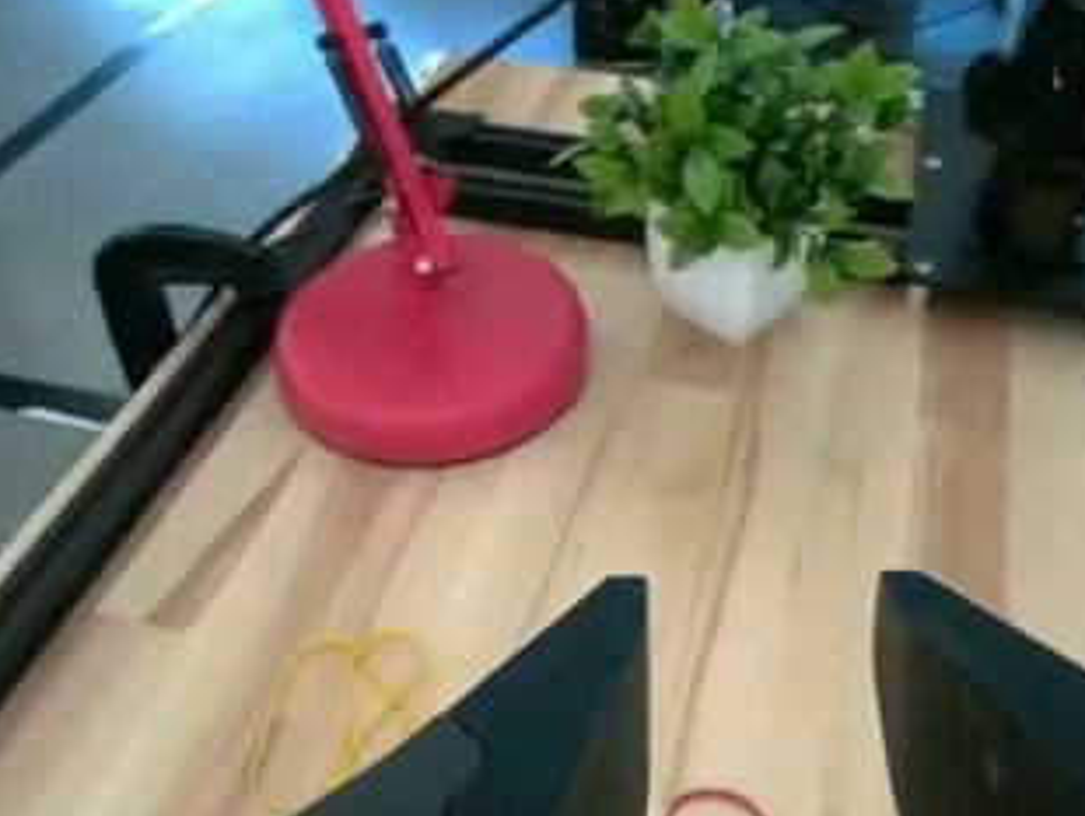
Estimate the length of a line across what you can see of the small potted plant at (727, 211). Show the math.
Real size ≈ 15.2 cm
Edge pixels: (676, 314), (818, 29)
Apparent size = √((818 - 676)² + (314 - 29)²) = 318 px
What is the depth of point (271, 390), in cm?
54.1
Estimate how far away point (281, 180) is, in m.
2.291
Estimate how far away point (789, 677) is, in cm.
43.2
